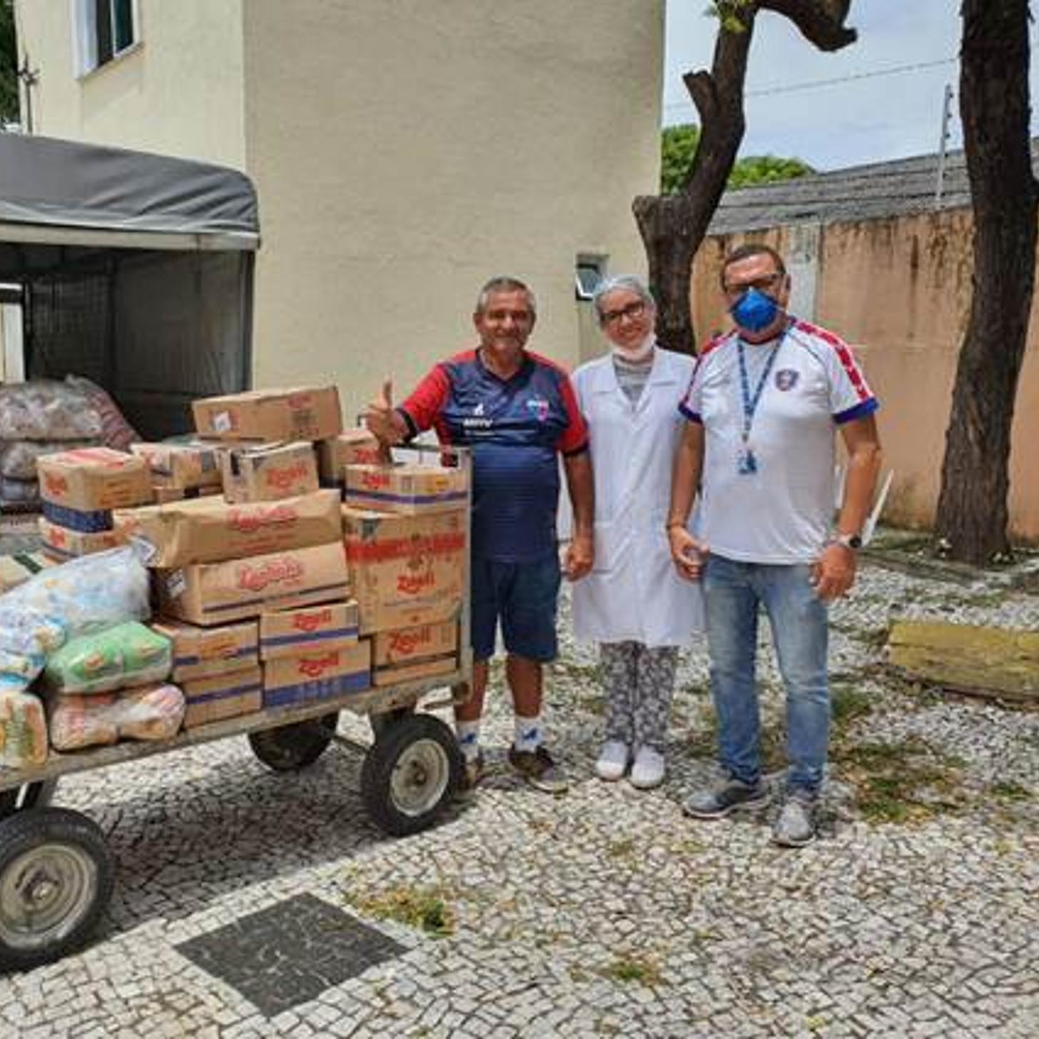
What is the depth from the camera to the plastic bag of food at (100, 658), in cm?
308.4
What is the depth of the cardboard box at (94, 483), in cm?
363.3
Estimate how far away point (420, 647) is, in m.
3.779
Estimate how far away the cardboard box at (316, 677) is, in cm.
355.7
